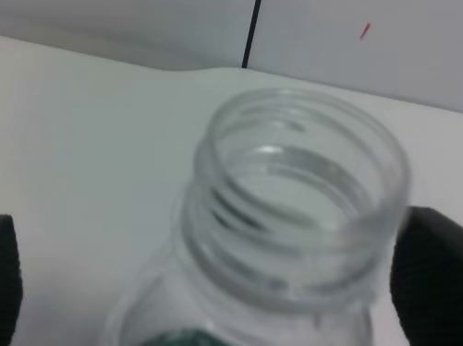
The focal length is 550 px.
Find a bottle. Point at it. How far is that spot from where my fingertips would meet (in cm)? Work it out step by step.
Where the fingertips would meet: pixel (211, 270), depth ≈ 12.0 cm
Bottle: pixel (295, 203), depth ≈ 31.4 cm
Ahead = object depth - fingertip depth = 31.4 - 12.0 = 19.4 cm
Right of the fingertips ≈ 5.5 cm
Down from the fingertips ≈ 1.2 cm
Total distance = sqrt(ahead^2 + right^2 + down^2) = sqrt(19.4^2 + 5.5^2 + 1.2^2) = 20.2 cm
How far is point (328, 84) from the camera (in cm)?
41.3
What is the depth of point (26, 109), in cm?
35.4
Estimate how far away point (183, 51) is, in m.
0.42
